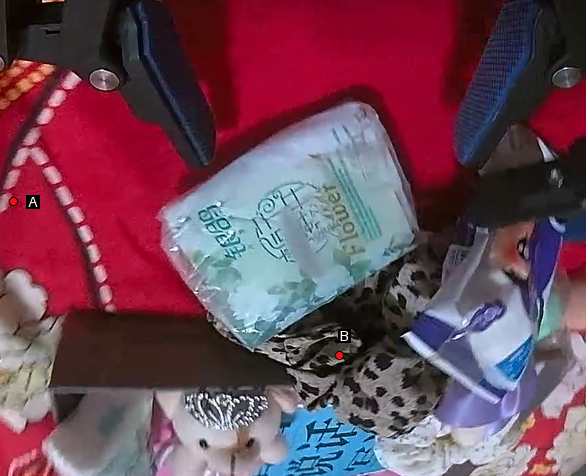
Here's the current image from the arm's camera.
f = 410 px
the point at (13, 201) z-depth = 12.5 centimeters
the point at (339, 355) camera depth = 14.3 centimeters
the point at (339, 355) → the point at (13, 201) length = 13.2 centimeters
